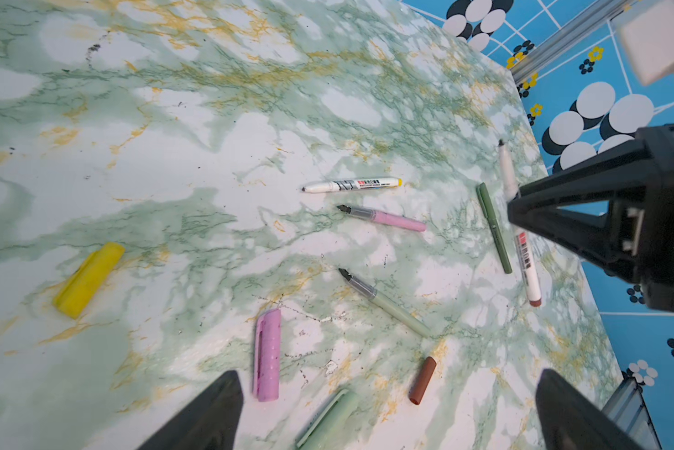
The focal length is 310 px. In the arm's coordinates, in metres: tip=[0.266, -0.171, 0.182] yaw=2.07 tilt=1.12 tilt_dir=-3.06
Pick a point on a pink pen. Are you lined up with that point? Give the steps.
Pink pen: at (385, 217)
Spot straight below the gripper: (229, 389)
Error right in the picture ≈ 0.124 m
Error up in the picture ≈ 0.157 m
Picture right, in the arm's axes = (cos(yaw), sin(yaw)) = (cos(2.07), sin(2.07)) = (-0.479, 0.878)
Picture up, in the arm's axes = (-sin(yaw), cos(yaw)) = (-0.878, -0.479)
Move = error right × picture right + error up × picture up = 0.124 × (-0.479, 0.878) + 0.157 × (-0.878, -0.479) = (-0.197, 0.034) m
New position = tip + move = (0.266, -0.171) + (-0.197, 0.034) = (0.069, -0.137) m
Length of the move = √((-0.197)² + 0.034²) = 0.200 m
Lined up (within 0.02 m)? 0.200 ≥ 0.02, so no
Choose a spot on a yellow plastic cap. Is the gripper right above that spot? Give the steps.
Yellow plastic cap: at (88, 281)
Spot straight below the gripper: (229, 389)
Error right in the picture ≈ -0.090 m
Error up in the picture ≈ 0.052 m
Picture right, in the arm's axes = (cos(yaw), sin(yaw)) = (cos(2.07), sin(2.07)) = (-0.479, 0.878)
Picture up, in the arm's axes = (-sin(yaw), cos(yaw)) = (-0.878, -0.479)
Move = error right × picture right + error up × picture up = -0.090 × (-0.479, 0.878) + 0.052 × (-0.878, -0.479) = (-0.003, -0.104) m
New position = tip + move = (0.266, -0.171) + (-0.003, -0.104) = (0.263, -0.275) m
Length of the move = √((-0.003)² + (-0.104)²) = 0.104 m
Lined up (within 0.02 m)? 0.104 ≥ 0.02, so no
